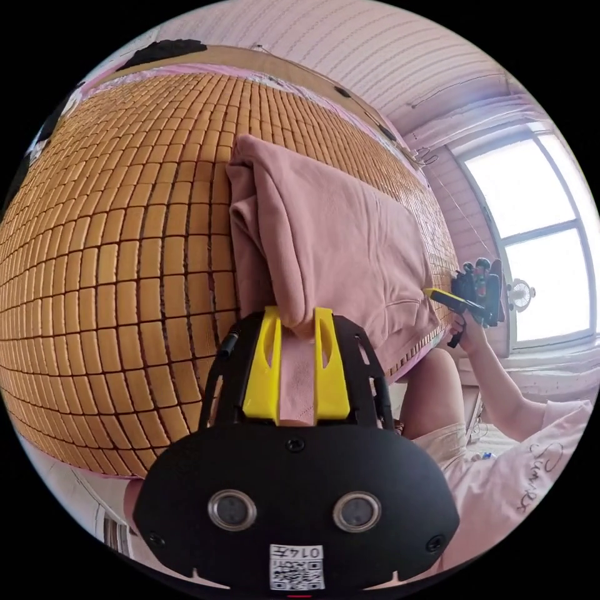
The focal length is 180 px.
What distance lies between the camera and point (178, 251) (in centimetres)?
15.3

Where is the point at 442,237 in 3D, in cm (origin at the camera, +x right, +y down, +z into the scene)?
(74.5, -36.9, 72.0)

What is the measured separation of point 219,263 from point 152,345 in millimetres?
110

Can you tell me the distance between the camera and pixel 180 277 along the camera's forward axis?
6.02 inches

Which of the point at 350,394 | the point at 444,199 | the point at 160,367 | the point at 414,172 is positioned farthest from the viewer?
the point at 444,199

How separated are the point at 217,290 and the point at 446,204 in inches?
90.02

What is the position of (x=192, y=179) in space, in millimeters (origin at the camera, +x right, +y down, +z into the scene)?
(-142, -165, 164)

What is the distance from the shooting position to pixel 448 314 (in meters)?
0.554

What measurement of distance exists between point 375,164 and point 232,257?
2.002 ft

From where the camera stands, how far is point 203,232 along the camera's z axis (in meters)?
0.168

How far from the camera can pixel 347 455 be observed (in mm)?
42

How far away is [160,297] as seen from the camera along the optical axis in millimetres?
141

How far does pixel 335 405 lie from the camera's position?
0.065 m

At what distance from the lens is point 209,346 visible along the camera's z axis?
0.524 ft

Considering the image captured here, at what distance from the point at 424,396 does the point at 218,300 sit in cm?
60.0

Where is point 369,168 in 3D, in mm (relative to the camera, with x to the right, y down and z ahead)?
(204, -424, 417)

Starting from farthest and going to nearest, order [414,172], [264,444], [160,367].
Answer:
1. [414,172]
2. [160,367]
3. [264,444]

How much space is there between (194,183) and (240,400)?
24.7 cm

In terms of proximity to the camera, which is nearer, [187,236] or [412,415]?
[187,236]

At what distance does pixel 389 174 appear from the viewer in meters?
0.503

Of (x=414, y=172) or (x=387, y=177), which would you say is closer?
(x=387, y=177)

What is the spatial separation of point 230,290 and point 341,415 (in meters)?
0.161

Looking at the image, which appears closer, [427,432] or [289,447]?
[289,447]
